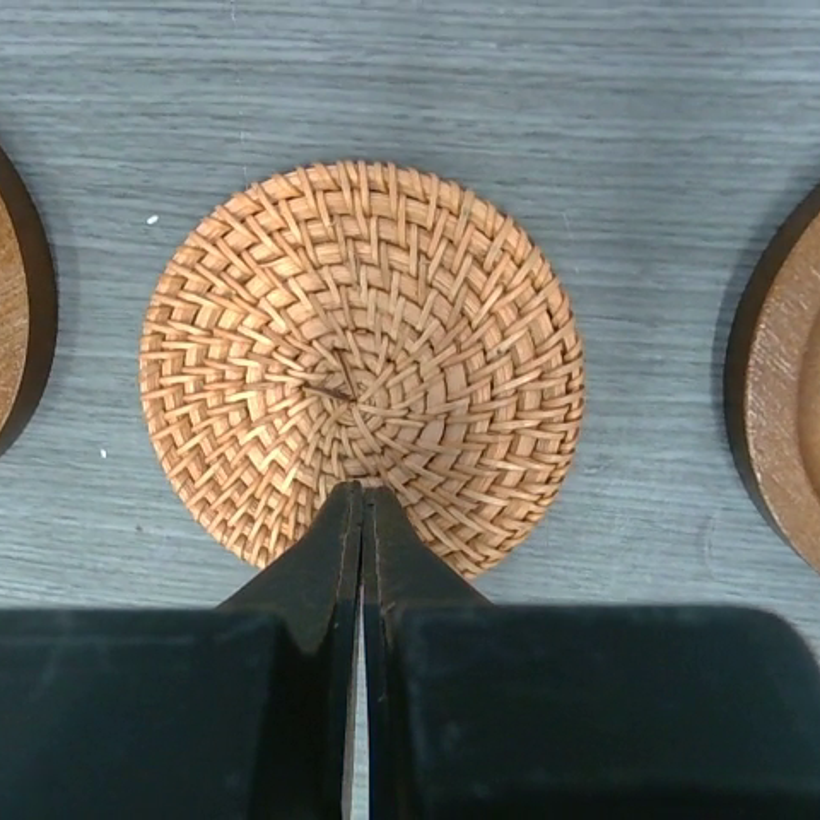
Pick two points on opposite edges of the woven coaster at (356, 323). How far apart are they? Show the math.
Physical size ≈ 9.7 cm
Edge pixels: (140, 357), (582, 375)
Size in the image = sqrt((582 - 140)^2 + (375 - 357)^2) = 442 px
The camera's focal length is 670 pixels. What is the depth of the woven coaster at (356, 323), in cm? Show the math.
Depth = focal length * physical size / size in the image = 670 * 9.7 / 442 = 14.7 cm
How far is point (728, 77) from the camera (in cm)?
12.9
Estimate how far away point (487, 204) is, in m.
0.14
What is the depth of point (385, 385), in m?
0.15
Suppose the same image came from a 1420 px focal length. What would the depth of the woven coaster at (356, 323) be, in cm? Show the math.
Depth = focal length * physical size / size in the image = 1420 * 9.7 / 442 = 31.2 cm
